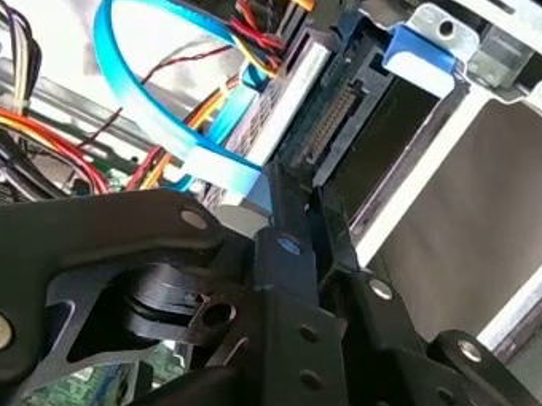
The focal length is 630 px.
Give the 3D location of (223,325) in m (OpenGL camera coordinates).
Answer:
(-0.008, -0.020, -0.103)

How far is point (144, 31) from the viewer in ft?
0.989

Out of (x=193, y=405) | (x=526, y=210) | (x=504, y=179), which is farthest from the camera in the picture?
(x=504, y=179)

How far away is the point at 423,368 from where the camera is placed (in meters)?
0.097

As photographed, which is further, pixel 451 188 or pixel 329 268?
pixel 451 188

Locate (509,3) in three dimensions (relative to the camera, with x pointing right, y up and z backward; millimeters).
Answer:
(49, 41, -135)

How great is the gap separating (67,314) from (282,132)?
9.1 cm

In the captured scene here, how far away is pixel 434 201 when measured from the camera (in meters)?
0.292

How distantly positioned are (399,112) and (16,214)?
102 mm

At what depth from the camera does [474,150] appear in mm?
275

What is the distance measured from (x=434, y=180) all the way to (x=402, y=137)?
0.144 metres

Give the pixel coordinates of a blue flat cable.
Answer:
[112, 51]

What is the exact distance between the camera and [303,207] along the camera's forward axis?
5.83 inches

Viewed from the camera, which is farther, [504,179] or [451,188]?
[451,188]

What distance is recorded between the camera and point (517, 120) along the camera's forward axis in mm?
251

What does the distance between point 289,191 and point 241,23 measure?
6.0cm

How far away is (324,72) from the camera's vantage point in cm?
16.2

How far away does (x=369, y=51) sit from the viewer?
0.504 ft
